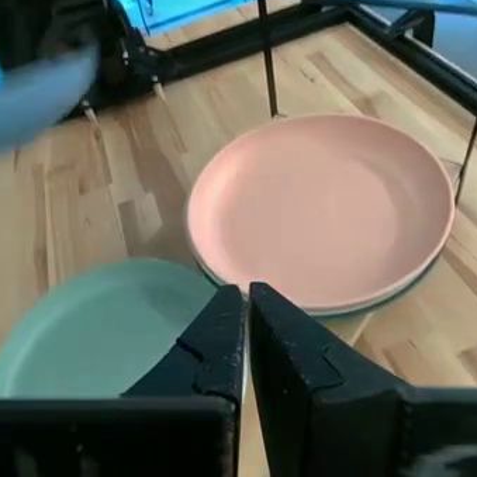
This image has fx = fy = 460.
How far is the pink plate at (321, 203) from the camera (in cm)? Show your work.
Actual size ≈ 18.0 cm
Edges: (204, 169), (441, 248)
Size in the image = √((441 - 204)² + (248 - 169)²) = 250 px
Depth = focal length · actual size / size in the image = 460 · 18.0 / 250 = 33.1 cm
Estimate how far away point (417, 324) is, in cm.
36.0
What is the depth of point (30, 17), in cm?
37.1
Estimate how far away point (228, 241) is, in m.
0.345
